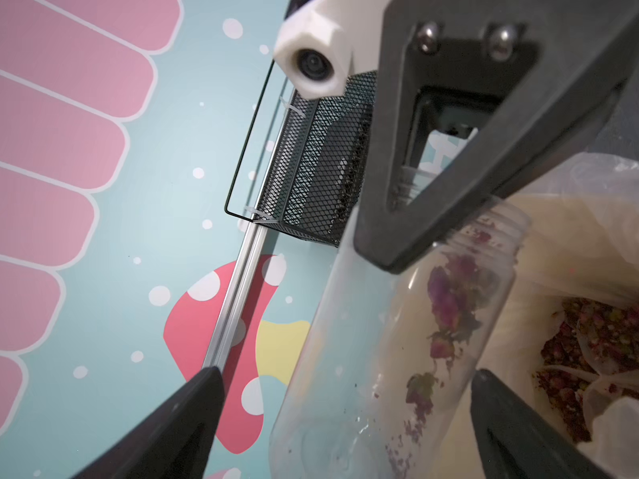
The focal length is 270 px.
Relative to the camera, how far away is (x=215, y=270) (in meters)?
0.444

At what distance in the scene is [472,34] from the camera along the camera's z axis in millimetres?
62

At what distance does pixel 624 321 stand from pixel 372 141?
0.374 m

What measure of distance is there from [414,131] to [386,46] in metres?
0.024

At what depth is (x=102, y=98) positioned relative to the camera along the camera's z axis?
41.0 cm

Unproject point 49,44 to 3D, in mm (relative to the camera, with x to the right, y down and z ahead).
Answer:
(-364, -249, 394)

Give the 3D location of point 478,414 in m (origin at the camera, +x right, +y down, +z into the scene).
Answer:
(0.053, 0.054, 0.085)

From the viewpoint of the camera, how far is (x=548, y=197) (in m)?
0.156

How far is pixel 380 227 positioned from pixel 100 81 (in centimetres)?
51.4

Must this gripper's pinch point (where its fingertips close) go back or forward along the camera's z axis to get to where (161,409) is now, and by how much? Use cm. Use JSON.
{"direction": "back", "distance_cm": 1.9}

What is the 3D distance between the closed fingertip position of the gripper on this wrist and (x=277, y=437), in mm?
33

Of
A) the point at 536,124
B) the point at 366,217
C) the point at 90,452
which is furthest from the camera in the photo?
the point at 90,452

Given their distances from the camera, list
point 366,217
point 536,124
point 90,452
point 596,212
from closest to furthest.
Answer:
point 536,124 → point 366,217 → point 596,212 → point 90,452

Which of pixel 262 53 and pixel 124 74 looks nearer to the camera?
pixel 124 74

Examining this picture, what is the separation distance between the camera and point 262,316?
0.461 meters

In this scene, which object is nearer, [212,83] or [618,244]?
[618,244]

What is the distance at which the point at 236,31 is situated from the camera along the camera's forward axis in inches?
17.73

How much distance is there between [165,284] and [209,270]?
0.061 meters

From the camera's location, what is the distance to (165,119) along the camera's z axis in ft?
1.410

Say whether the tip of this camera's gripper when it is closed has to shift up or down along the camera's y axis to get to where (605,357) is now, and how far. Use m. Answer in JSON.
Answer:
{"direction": "down", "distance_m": 0.073}

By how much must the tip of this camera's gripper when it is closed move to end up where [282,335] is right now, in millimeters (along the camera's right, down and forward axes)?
(-70, 105, 372)

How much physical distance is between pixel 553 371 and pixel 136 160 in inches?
24.96

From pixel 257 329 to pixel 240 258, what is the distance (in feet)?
0.407

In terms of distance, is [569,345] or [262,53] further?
[262,53]

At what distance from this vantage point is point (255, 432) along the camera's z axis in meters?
0.451

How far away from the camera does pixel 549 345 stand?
32.1 centimetres

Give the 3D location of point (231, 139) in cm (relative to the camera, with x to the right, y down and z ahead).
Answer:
(-14.2, -15.4, 45.3)
